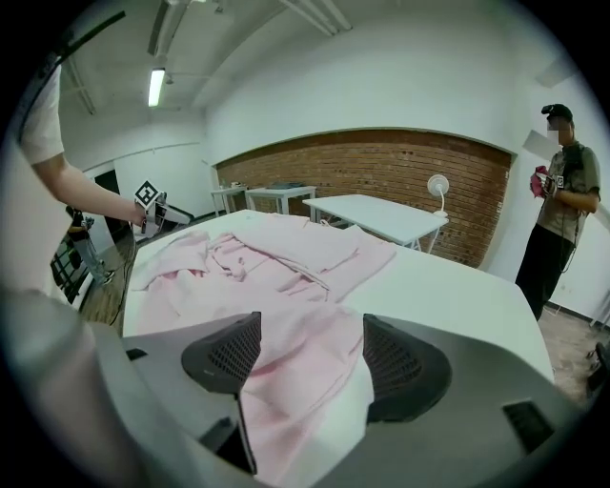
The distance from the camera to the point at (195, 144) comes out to 273.0 cm.
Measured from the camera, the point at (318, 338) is 16.7 cm away.
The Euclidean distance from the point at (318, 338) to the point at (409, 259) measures 28.6 cm.
